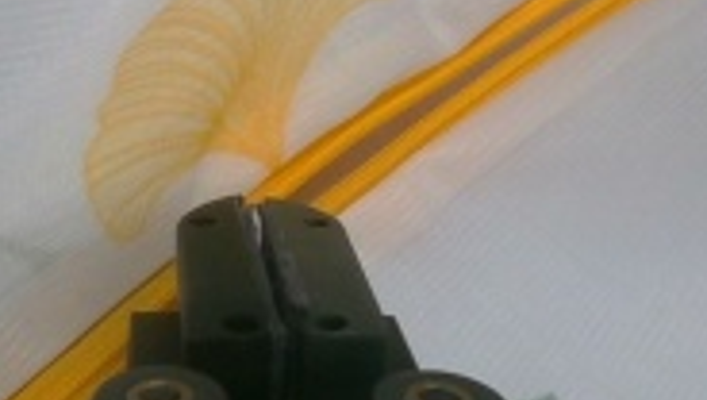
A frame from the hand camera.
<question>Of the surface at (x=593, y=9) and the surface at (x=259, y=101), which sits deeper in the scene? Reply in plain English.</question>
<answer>Given the surface at (x=593, y=9) and the surface at (x=259, y=101), the farther one from the lens is the surface at (x=593, y=9).</answer>
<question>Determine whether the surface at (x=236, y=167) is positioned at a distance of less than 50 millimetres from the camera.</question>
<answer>no</answer>
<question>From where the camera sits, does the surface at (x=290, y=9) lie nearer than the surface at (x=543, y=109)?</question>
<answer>yes</answer>
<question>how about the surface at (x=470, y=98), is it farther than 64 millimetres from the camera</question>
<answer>yes</answer>
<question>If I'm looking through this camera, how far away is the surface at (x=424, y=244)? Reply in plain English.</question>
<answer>Measured from the camera, the surface at (x=424, y=244) is 143 millimetres away.</answer>
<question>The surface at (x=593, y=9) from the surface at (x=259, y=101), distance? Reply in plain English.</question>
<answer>The straight-line distance between the surface at (x=593, y=9) and the surface at (x=259, y=101) is 94 millimetres.</answer>
